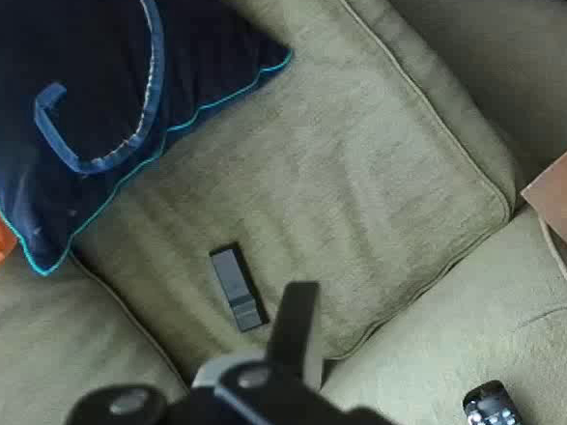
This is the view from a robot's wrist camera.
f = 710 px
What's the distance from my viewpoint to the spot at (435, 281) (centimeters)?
Roughly 99.6 cm.

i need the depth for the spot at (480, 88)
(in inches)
Roughly 51.7 in.

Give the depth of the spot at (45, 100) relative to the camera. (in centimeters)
Roughly 84.0 cm.

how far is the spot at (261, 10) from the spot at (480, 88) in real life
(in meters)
Roughly 0.507 m.

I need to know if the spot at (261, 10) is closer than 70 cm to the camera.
No.

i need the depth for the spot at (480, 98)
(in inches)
Roughly 51.9 in.

